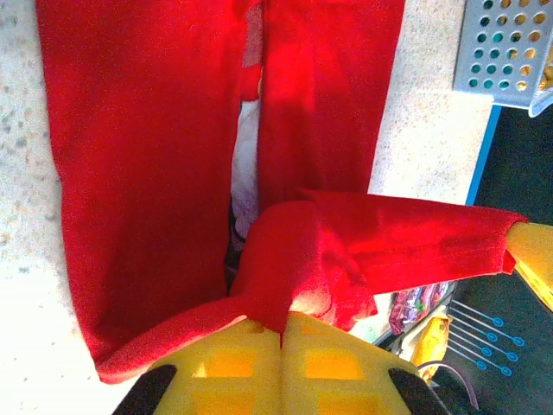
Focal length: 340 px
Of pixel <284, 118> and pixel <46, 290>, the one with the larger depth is pixel <284, 118>.
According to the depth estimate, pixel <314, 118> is 9.2in from the camera.
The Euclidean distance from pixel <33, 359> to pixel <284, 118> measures 7.5in.
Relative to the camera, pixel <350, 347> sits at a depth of 2.7in.
